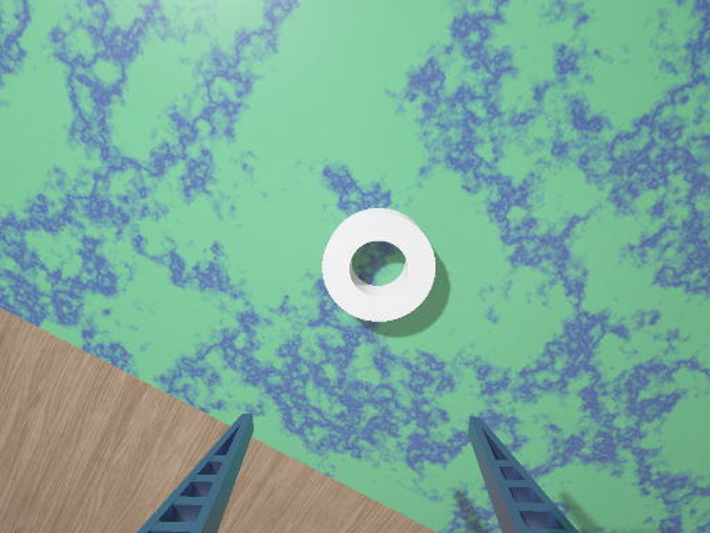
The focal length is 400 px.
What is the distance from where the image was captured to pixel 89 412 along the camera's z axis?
1.332 metres

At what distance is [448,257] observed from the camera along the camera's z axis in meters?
0.233

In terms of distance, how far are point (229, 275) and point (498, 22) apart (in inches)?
7.88

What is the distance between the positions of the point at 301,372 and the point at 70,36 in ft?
0.747

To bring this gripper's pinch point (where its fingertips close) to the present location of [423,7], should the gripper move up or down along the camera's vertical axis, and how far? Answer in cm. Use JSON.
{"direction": "up", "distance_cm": 17.1}

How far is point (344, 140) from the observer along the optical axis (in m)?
0.218

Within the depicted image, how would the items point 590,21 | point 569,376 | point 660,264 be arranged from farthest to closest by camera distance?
point 569,376, point 660,264, point 590,21

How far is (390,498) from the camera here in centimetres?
28.3

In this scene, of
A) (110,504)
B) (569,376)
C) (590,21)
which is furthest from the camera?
(110,504)

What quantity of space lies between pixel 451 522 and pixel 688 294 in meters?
0.216

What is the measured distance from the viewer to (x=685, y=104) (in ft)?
0.675

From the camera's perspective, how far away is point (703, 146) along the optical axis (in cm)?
21.1

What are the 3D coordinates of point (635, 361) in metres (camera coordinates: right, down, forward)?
(0.173, 0.059, 0.246)

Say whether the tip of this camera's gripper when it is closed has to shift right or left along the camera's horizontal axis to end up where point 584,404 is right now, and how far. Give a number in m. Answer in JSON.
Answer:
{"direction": "right", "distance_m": 0.146}

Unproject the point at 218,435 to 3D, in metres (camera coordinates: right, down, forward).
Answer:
(-0.457, 0.564, 1.333)

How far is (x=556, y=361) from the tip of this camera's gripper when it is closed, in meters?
0.190

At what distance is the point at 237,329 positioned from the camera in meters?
0.252

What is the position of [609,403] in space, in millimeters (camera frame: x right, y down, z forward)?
(163, 87, 254)

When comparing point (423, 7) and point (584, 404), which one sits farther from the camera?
point (584, 404)

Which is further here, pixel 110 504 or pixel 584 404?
pixel 110 504

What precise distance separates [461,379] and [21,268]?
0.932 ft

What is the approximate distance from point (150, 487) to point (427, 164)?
1.641 metres

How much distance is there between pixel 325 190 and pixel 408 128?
5.7 cm

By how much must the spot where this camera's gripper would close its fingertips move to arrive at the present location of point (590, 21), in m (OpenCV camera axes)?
(0.115, -0.163, 0.092)

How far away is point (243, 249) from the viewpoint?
238mm

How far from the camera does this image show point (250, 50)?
20.8 centimetres

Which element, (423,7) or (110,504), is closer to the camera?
(423,7)
